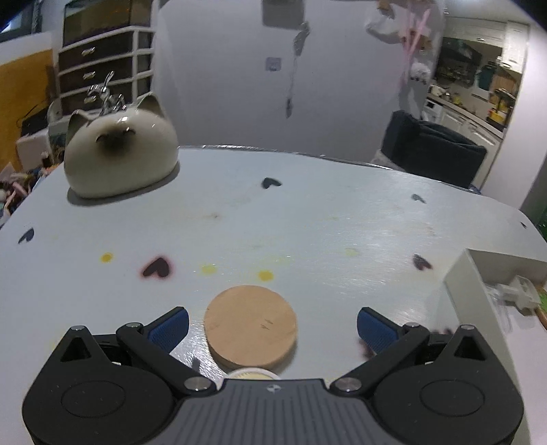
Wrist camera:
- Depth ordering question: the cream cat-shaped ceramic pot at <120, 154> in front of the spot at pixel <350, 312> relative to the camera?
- No
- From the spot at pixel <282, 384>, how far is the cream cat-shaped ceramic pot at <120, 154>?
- 0.309 m
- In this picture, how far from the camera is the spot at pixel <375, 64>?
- 0.736 m
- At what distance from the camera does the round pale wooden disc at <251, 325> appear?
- 0.174 m
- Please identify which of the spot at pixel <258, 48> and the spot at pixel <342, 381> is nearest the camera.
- The spot at pixel <342, 381>
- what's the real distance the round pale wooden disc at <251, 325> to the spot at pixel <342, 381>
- 0.119 m
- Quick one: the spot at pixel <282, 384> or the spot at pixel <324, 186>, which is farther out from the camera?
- The spot at pixel <324, 186>
